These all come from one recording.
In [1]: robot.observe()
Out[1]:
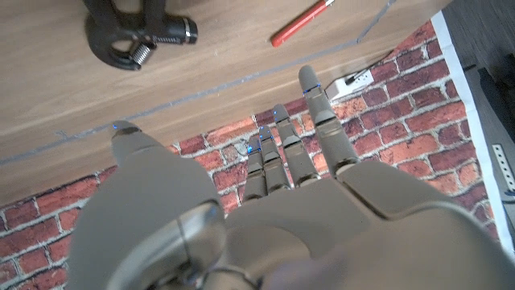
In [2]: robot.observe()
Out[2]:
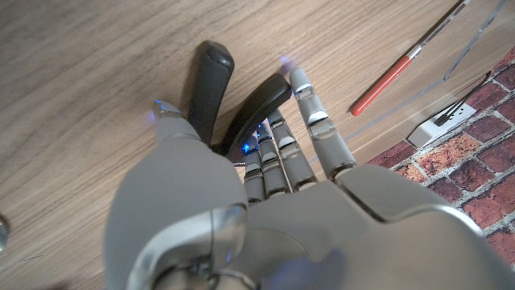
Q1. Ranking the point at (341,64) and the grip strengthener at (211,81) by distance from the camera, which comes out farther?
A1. the point at (341,64)

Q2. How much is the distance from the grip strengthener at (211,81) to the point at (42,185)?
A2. 132 millimeters

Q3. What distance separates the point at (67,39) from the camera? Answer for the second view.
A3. 80 millimeters

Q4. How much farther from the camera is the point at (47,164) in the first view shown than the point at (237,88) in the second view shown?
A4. 266 millimeters

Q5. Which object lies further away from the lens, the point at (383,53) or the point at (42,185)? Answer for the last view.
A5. the point at (383,53)

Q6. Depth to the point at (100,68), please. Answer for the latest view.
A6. 92 millimeters

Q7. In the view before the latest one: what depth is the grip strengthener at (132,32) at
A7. 173 millimeters

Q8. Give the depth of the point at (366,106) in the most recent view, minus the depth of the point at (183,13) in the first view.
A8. 32 millimeters

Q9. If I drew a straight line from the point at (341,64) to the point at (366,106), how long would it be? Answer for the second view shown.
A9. 90 millimeters

